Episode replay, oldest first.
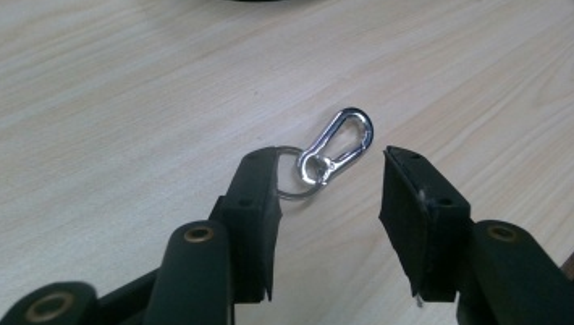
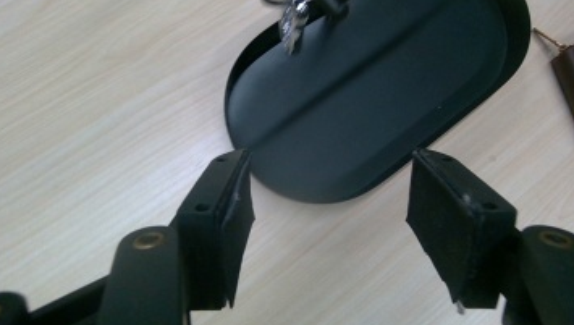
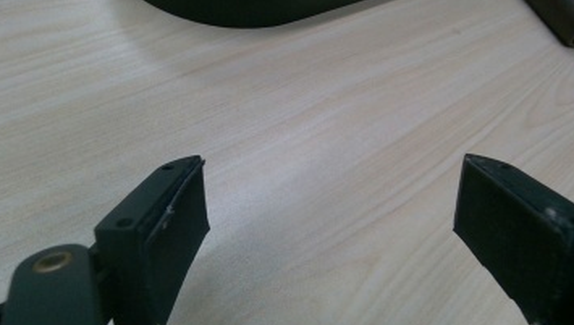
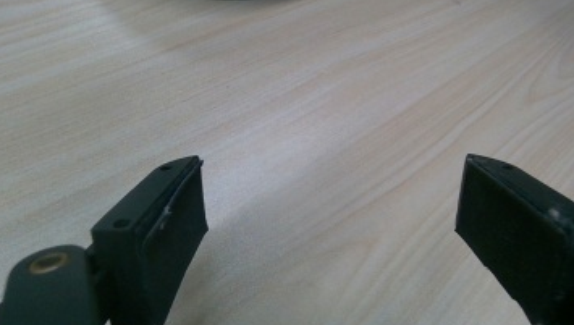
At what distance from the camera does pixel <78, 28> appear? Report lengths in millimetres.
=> Maybe 156 millimeters.
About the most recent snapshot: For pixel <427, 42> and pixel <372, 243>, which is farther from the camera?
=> pixel <427, 42>
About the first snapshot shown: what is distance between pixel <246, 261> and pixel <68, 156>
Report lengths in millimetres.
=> Looks like 114 millimeters.
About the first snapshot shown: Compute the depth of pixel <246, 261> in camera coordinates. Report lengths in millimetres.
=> It's about 78 millimeters away.
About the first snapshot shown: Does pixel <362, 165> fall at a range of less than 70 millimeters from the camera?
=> No
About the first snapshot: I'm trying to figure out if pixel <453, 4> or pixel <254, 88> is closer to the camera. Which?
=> Pixel <254, 88>, I think.
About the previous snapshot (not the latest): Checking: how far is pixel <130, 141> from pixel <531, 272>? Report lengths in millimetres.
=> About 145 millimeters.
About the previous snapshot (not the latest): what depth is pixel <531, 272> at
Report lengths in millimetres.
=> 71 millimeters from the camera.
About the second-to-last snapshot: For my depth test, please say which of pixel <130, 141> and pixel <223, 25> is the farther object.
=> Pixel <223, 25>.
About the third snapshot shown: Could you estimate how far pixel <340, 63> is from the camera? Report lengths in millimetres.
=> I'd estimate 200 millimeters.
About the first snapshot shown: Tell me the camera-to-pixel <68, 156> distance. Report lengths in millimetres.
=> Estimated at 151 millimeters.
